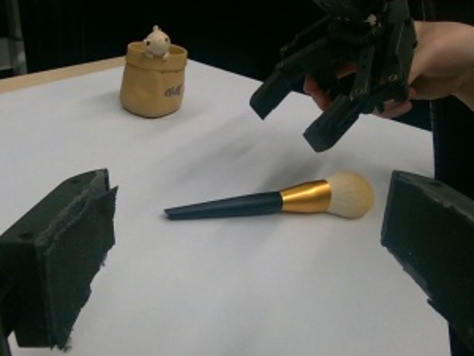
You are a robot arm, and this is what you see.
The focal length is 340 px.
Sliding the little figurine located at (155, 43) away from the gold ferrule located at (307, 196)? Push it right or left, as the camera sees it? Left
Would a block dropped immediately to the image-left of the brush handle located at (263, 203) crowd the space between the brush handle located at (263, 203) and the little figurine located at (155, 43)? Yes
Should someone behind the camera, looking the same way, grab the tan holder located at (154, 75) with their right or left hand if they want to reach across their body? Right
